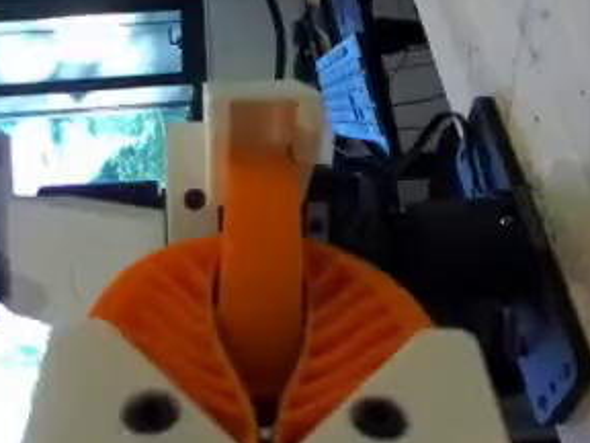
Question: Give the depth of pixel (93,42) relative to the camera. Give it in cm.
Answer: Somewhere near 317.4 cm.

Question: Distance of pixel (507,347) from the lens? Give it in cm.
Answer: I'd estimate 46.5 cm.

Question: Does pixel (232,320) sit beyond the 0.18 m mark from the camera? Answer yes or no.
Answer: no

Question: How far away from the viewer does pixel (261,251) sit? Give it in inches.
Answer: I'd say 5.8 in.

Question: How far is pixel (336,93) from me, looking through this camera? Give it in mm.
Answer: Roughly 1064 mm from the viewpoint.

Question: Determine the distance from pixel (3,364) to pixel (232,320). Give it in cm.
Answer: It comes to 254.8 cm.

